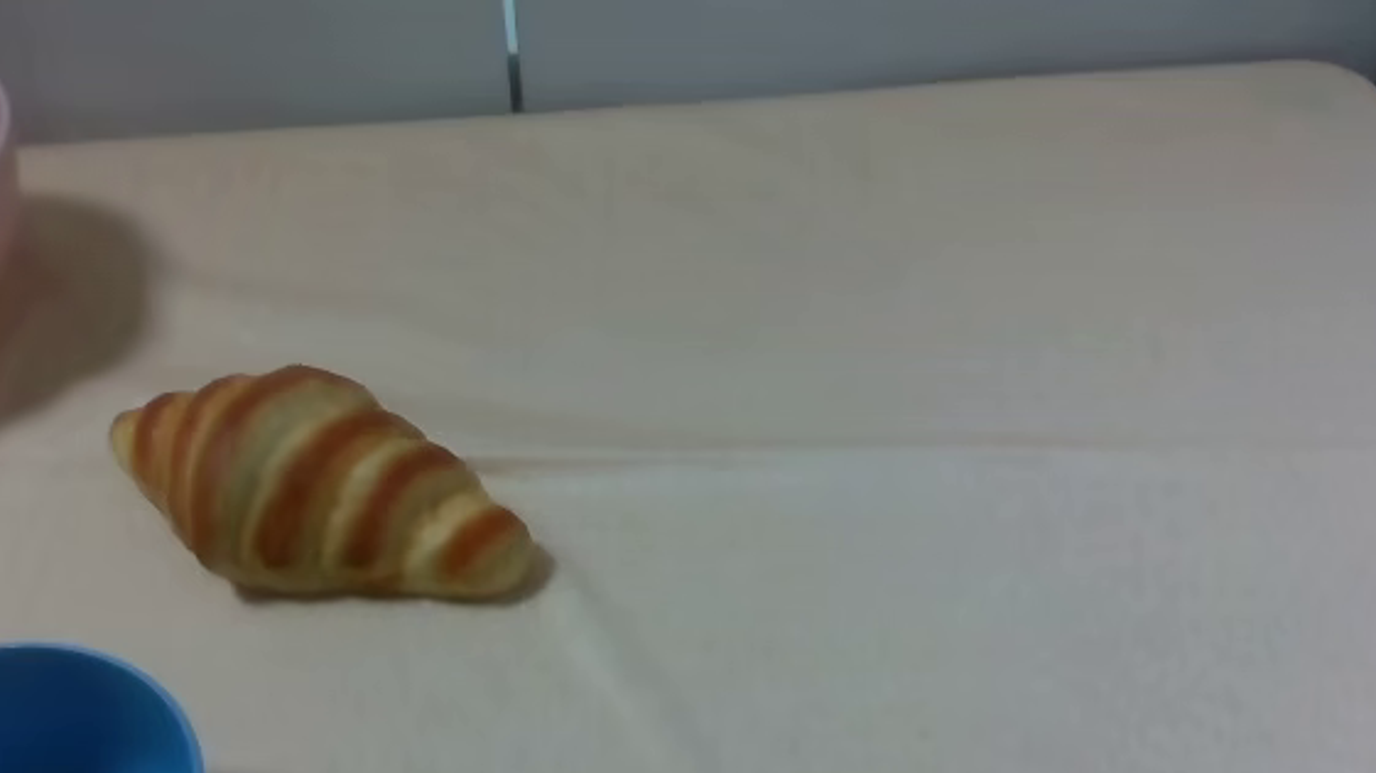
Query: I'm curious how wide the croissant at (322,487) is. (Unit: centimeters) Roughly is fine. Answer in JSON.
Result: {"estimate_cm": 7}
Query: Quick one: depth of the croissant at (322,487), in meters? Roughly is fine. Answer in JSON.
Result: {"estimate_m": 0.47}
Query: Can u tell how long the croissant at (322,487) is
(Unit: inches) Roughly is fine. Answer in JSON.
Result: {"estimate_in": 5}
